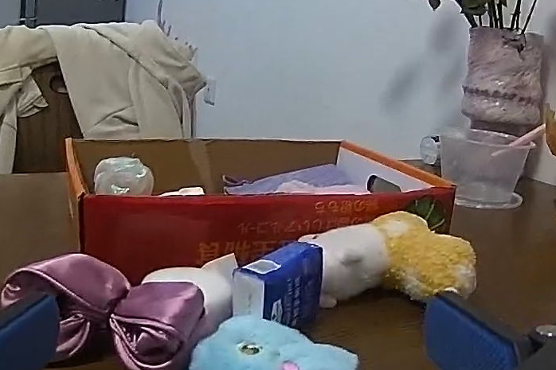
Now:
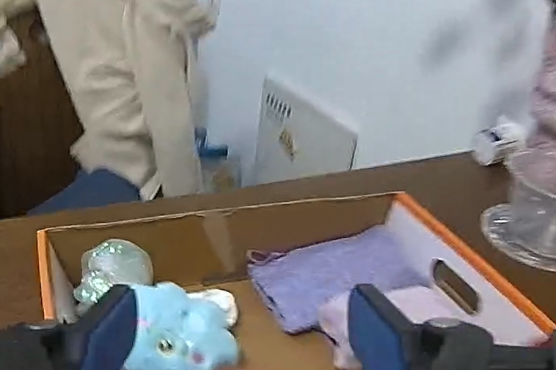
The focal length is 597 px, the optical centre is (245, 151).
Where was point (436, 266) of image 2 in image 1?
[371, 179]
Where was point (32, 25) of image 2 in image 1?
[52, 77]
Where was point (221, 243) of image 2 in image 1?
[203, 167]
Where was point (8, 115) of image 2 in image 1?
[29, 151]
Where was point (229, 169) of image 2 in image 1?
hidden
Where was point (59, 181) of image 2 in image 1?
hidden
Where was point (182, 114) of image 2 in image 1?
hidden
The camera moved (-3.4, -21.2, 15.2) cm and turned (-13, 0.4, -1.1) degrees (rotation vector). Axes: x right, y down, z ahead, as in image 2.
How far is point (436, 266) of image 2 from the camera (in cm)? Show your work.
Match in image 1: (371, 179)
Lens distortion: too large to triangulate
Estimated depth ≈ 49.2 cm
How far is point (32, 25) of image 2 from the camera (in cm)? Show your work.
Match in image 1: (52, 77)
Lens distortion: too large to triangulate
Estimated depth ≈ 100.3 cm
